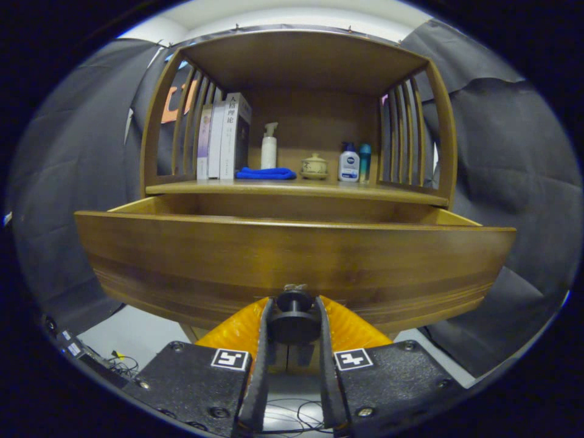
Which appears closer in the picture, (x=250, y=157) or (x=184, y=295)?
(x=184, y=295)

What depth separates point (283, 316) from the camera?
0.10 metres

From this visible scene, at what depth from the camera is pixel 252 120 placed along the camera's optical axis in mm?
548

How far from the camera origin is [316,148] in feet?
1.87

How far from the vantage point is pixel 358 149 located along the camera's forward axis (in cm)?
56.2

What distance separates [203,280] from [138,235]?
0.07m

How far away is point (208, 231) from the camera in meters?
0.13

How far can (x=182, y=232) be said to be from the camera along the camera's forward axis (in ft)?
0.42

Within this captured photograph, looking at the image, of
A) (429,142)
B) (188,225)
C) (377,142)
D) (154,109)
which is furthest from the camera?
(429,142)

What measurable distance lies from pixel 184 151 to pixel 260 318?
44.9 cm

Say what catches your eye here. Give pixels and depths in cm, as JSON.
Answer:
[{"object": "pulled-out drawer", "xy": [292, 261], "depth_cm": 13.4}, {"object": "bench", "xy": [298, 188], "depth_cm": 26.7}]

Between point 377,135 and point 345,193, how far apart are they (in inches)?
17.35

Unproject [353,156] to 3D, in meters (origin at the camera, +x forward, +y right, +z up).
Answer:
(0.534, 0.180, 0.213)

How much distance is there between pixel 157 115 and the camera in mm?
239

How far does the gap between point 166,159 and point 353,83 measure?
2.994 feet

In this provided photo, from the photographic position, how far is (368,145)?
0.53 m

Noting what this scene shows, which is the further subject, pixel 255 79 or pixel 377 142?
pixel 377 142

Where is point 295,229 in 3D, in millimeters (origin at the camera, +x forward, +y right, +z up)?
(128, 3, -8)
